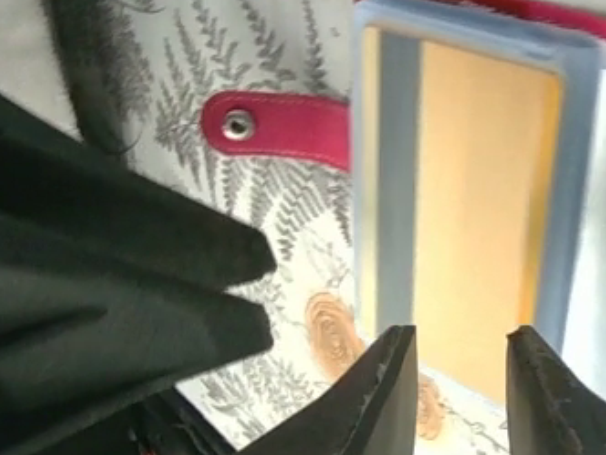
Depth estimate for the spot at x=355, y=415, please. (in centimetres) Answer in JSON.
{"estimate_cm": 9.8}
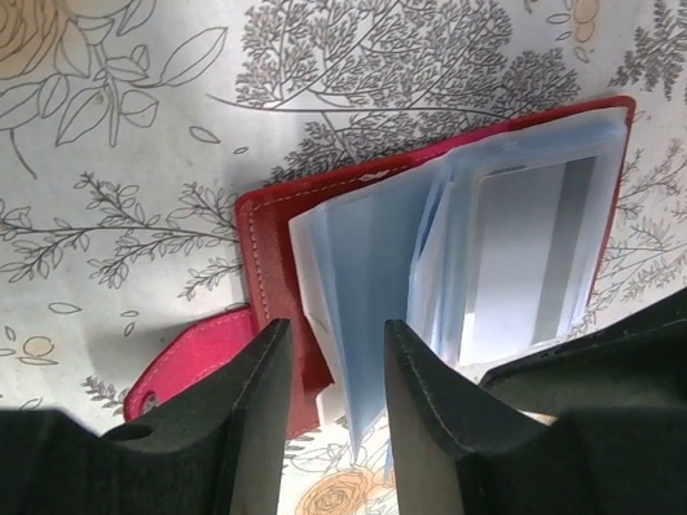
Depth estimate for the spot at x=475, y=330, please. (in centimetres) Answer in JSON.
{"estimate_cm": 22.3}
